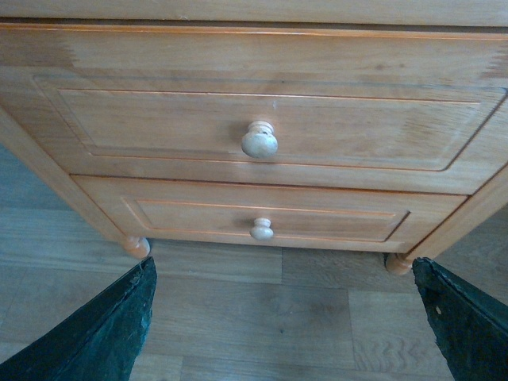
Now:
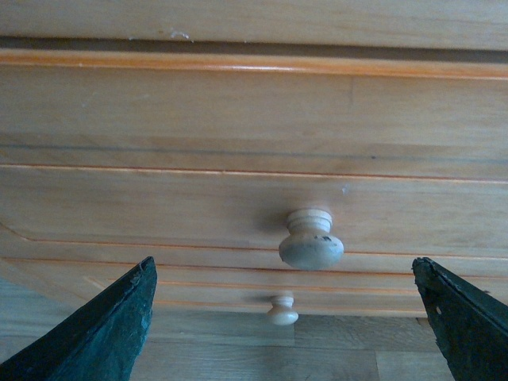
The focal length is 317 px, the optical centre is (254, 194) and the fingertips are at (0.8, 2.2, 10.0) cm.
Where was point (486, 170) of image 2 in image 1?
[345, 90]
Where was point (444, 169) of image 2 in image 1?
[323, 89]
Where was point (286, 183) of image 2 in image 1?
[242, 100]
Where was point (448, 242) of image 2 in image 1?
[352, 151]
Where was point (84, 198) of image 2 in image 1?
[132, 114]
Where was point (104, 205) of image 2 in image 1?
[142, 120]
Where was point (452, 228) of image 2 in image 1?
[349, 138]
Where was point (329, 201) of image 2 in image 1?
[268, 114]
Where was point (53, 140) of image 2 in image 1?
[122, 73]
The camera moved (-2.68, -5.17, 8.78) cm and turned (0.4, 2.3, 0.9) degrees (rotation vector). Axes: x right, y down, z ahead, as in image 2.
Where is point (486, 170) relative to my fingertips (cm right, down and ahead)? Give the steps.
In image 1: (345, 90)
Lens distortion: small
With the camera's turn undone = (345, 90) rotated by (-0.4, -2.3, -0.9) degrees = (330, 92)
Parallax in x = 330 − 486 = -156 px
Pixels from centre = 330 − 254 = 76 px
Depth = (focal length × move right − pixels from centre × move ahead) / parallax = (317 × (-2.68) − 76 × 8.78) / (-156) = (-849.56 − 667.28) / (-156) = -1516.84 / (-156) = 9.7 cm
Right of the camera = (x − centre x) × depth / focal length = (486 − 254) × 9.7 / 317 = 7.1 cm
Down from the camera = (y − centre y) × depth / focal length = (170 − 194) × 9.7 / 317 = -0.7 cm
From the fingertips = (right, down, depth) − fingertips = (7.1, -0.7, 9.7) − (0.8, 2.2, 10.0) = (6.3, -2.9, -0.3) cm
If I closed now, would that point be between the fingertips? no
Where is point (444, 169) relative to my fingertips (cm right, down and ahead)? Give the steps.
In image 1: (323, 89)
Lens distortion: small
With the camera's turn undone = (323, 89) rotated by (-0.4, -2.3, -0.9) degrees = (308, 91)
Parallax in x = 308 − 444 = -136 px
Pixels from centre = 308 − 254 = 54 px
Depth = (focal length × move right − pixels from centre × move ahead) / parallax = (317 × (-2.68) − 54 × 8.78) / (-136) = (-849.56 − 474.12) / (-136) = -1323.68 / (-136) = 9.7 cm
Right of the camera = (x − centre x) × depth / focal length = (444 − 254) × 9.7 / 317 = 5.8 cm
Down from the camera = (y − centre y) × depth / focal length = (169 − 194) × 9.7 / 317 = -0.8 cm
From the fingertips = (right, down, depth) − fingertips = (5.8, -0.8, 9.7) − (0.8, 2.2, 10.0) = (5.0, -3.0, -0.3) cm
If I closed now, would that point be between the fingertips? no
